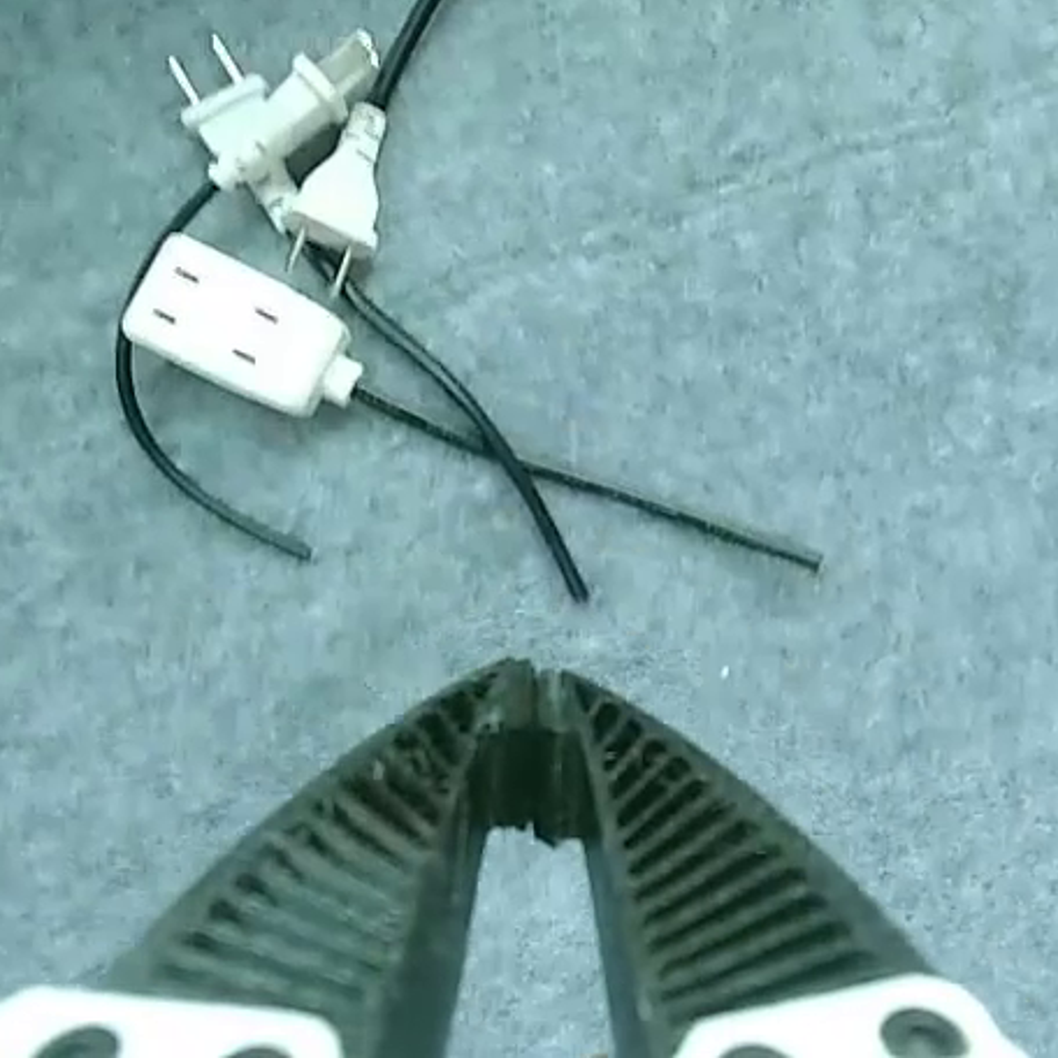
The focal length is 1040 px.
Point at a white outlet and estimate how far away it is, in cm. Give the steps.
Position in the image: (237, 330)
Edges: (141, 281), (356, 385)
Apparent span = sqrt((356 - 141)^2 + (385 - 281)^2) = 239 px
True span ≈ 5.7 cm
Depth = focal length * true span / apparent span = 1040 * 5.7 / 239 = 24.8 cm
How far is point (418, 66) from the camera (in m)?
0.286
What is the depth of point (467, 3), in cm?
28.7
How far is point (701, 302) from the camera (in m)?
0.285
